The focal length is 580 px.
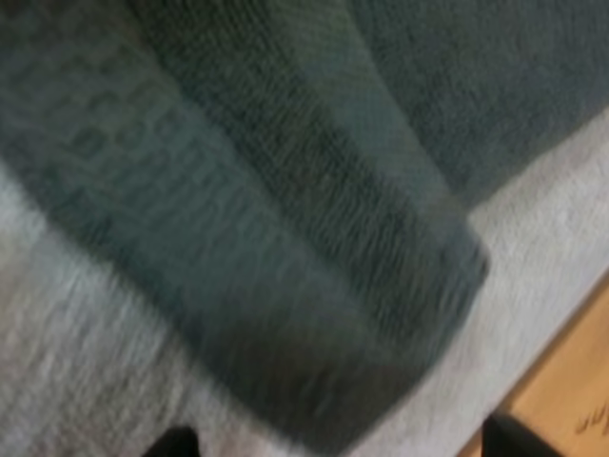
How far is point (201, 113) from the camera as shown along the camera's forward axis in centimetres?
10.0

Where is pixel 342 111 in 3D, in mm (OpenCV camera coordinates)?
(6, -31, 144)

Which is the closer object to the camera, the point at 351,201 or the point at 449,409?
the point at 351,201

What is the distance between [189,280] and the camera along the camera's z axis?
127 millimetres

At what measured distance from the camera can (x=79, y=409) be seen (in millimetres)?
120

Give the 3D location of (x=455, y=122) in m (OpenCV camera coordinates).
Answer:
(0.041, -0.034, 0.172)

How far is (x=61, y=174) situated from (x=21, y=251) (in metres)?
0.016

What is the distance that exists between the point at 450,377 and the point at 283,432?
2.72 inches

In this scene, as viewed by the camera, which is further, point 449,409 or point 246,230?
point 449,409

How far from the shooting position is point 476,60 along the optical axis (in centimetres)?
17.2

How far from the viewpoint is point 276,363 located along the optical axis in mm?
124

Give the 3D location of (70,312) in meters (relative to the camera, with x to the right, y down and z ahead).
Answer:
(-0.048, 0.015, 0.115)

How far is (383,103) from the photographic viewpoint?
15.4cm

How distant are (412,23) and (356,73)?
0.075ft

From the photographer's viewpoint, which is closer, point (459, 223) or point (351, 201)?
point (351, 201)

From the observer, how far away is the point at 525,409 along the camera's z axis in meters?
0.235

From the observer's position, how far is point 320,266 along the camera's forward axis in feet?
0.395

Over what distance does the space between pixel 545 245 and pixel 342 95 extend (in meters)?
0.114

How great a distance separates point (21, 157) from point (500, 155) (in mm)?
141

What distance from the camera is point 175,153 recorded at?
0.101m

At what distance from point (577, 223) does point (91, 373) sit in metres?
0.187
